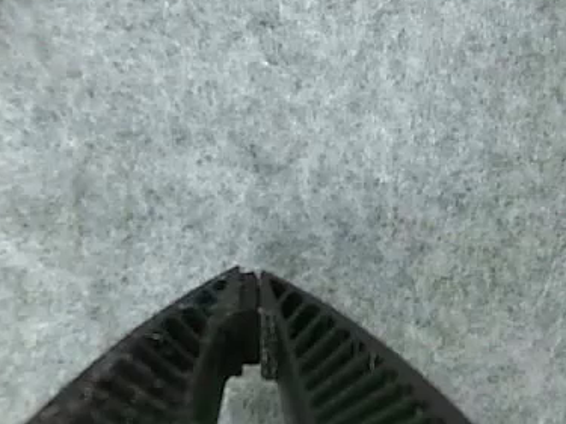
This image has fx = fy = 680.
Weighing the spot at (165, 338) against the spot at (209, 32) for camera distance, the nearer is the spot at (165, 338).
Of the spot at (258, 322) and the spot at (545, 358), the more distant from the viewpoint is the spot at (545, 358).
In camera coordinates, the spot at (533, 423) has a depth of 0.14 meters.
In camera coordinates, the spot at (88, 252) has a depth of 0.13 meters.
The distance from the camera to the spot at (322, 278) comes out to 0.14 meters.
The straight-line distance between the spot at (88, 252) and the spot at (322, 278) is 0.05 meters.
